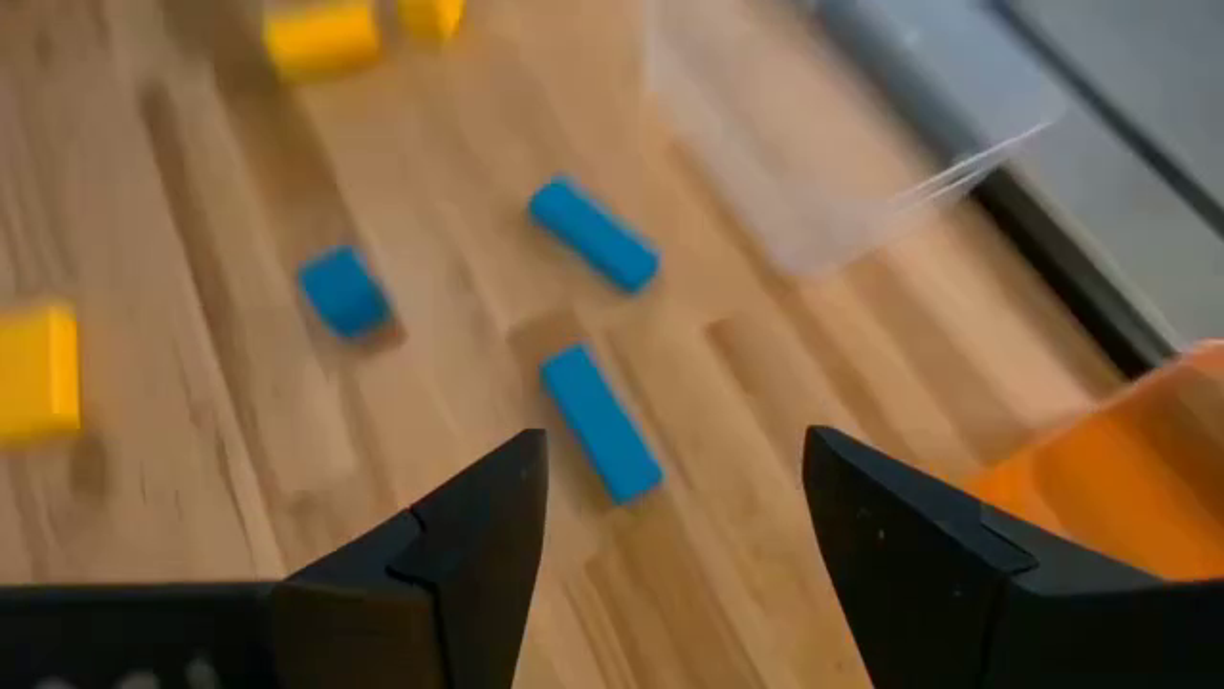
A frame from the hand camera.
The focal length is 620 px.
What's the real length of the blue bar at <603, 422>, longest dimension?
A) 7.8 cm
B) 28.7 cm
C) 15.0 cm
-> A
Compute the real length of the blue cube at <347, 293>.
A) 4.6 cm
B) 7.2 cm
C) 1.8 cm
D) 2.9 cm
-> A
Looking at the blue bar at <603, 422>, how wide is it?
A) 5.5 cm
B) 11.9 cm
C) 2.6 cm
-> C
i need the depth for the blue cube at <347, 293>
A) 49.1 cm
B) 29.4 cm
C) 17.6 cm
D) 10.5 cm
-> B
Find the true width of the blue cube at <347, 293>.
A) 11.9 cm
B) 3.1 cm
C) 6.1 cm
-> B
